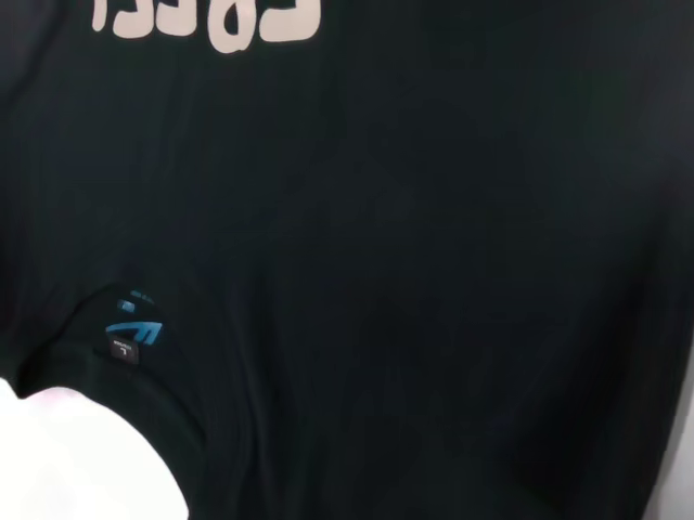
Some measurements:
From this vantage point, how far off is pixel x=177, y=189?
0.318 m

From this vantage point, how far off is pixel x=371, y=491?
0.237 m

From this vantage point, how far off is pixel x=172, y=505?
0.300 m

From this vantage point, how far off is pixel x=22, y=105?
0.419 m

